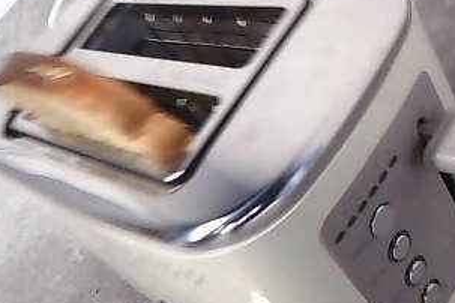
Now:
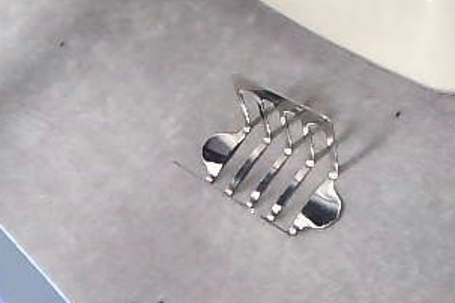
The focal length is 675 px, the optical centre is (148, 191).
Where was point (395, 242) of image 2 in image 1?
out of view
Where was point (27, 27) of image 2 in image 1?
out of view
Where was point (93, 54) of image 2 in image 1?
out of view
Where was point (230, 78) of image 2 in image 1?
out of view
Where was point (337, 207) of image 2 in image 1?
out of view
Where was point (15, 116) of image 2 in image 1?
out of view
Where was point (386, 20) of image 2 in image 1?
out of view
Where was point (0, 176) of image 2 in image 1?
out of view
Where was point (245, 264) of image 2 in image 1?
out of view
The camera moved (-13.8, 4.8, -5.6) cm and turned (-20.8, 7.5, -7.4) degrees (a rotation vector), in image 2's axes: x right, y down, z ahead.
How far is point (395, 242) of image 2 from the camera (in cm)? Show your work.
In image 1: out of view, so can't triangulate
Depth ≈ 42.4 cm
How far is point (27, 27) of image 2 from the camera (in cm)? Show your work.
In image 1: out of view, so can't triangulate
Depth ≈ 62.7 cm
